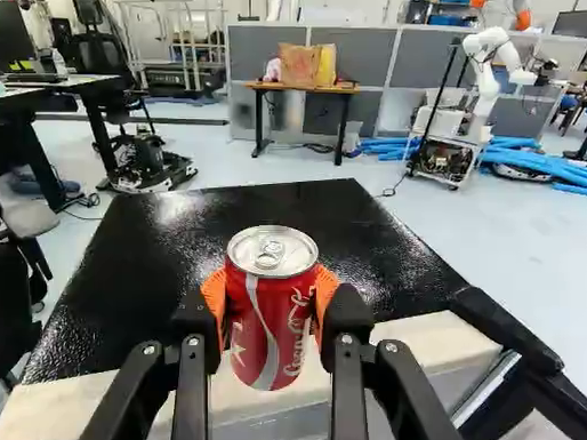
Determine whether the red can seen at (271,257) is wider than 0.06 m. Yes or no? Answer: no
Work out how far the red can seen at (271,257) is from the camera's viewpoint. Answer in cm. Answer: 15.4
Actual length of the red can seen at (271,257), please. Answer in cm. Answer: 11.2
